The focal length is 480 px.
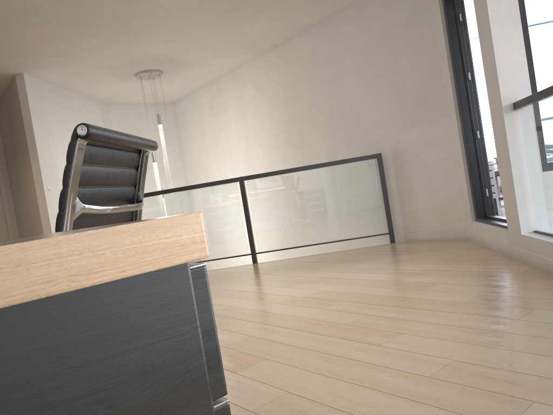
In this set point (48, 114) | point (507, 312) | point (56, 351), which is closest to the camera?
point (56, 351)

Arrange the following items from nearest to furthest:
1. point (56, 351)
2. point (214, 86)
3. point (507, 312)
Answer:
1. point (56, 351)
2. point (507, 312)
3. point (214, 86)

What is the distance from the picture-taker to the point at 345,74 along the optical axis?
5582mm

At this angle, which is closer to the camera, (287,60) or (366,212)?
(366,212)

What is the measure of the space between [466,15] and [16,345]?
27.6 ft

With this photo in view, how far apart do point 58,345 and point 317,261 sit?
4.60m

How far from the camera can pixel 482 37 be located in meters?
3.44

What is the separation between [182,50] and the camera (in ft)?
19.6

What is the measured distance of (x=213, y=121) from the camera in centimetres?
790

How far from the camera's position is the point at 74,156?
1.13m

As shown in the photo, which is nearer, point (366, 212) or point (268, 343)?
point (268, 343)

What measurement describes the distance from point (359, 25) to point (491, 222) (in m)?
2.68

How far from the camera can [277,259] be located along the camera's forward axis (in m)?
7.11

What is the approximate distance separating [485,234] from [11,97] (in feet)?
19.2

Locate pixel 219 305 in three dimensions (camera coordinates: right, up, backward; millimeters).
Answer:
(-425, -727, -3570)

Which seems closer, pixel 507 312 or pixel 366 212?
pixel 507 312

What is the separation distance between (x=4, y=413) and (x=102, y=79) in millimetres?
6957

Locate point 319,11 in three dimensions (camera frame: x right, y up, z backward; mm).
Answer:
(484, 2215, -5403)

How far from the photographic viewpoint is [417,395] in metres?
1.63

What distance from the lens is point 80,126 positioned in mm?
1125

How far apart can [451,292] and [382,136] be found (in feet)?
9.07

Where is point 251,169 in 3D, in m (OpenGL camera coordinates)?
(-0.38, 0.58, -7.28)

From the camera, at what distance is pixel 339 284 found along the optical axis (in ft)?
11.8
